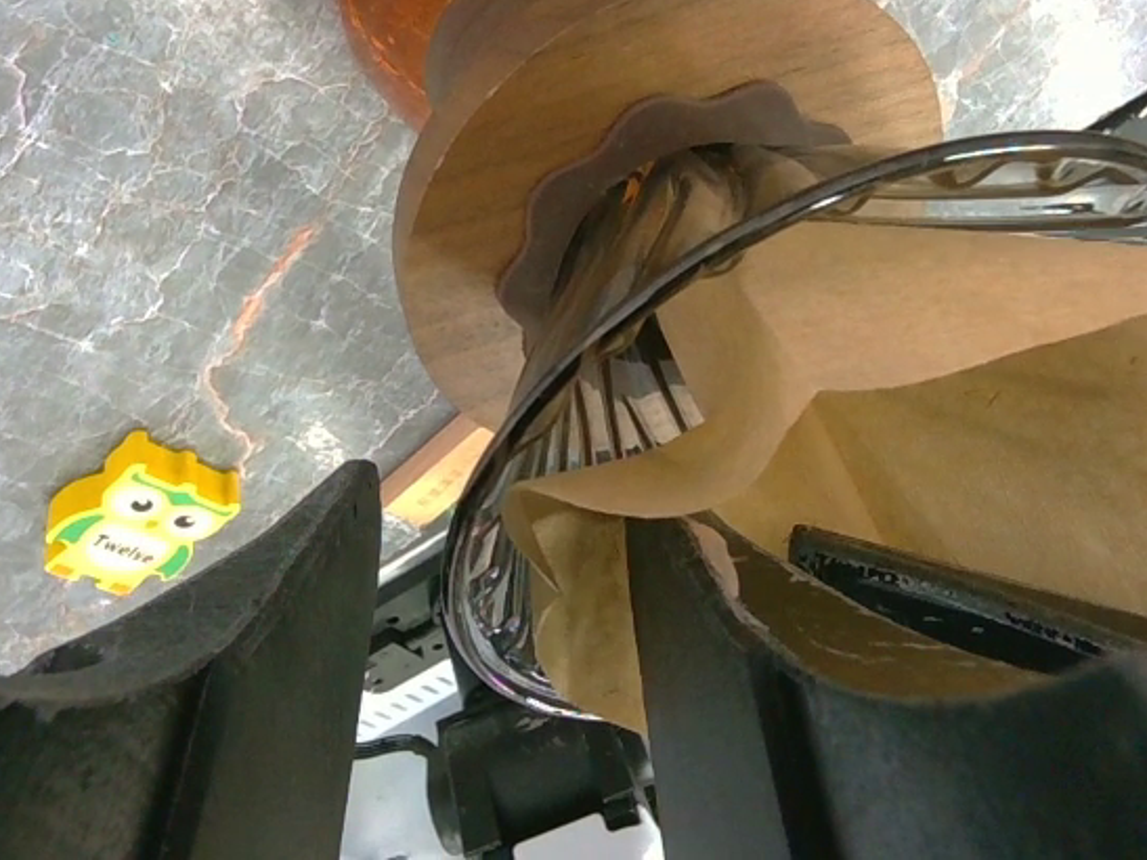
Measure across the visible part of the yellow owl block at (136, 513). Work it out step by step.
True size ≈ 7.0 cm
Endpoints: (77, 577), (193, 453)
Size in the image = sqrt((193 - 77)^2 + (577 - 453)^2) = 170 px
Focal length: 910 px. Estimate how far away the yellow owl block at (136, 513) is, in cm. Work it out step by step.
Depth = focal length * true size / size in the image = 910 * 7.0 / 170 = 37.5 cm
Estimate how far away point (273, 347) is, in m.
0.33
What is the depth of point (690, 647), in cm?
9.1
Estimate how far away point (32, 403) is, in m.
0.32
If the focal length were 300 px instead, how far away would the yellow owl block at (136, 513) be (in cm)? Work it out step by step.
Depth = focal length * true size / size in the image = 300 * 7.0 / 170 = 12.4 cm
